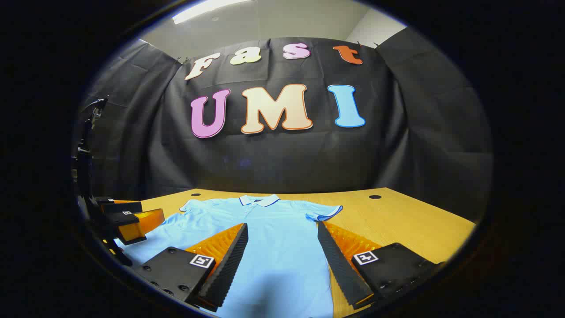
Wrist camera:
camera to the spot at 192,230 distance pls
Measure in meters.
0.286 meters or so.
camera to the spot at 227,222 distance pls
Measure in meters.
0.360 meters or so.
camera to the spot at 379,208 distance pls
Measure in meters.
0.408 meters or so.
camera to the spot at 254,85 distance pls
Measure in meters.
0.685 meters or so.
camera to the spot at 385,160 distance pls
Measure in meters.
0.625 meters or so.
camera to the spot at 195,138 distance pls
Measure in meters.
0.704 meters or so.
